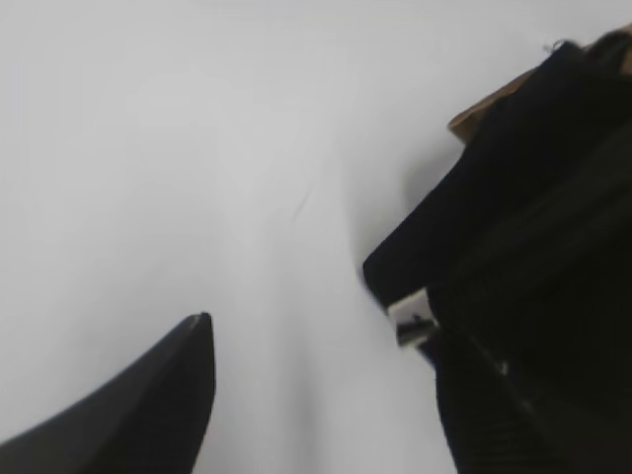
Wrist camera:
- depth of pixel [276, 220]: 28.6 cm
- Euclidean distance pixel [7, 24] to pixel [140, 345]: 26.2 cm
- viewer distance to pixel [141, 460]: 7.6 cm
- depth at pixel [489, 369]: 9.0 cm
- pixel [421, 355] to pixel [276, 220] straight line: 11.0 cm
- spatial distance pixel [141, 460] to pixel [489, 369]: 6.2 cm
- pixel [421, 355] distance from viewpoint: 25.5 cm
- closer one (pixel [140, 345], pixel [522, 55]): pixel [140, 345]
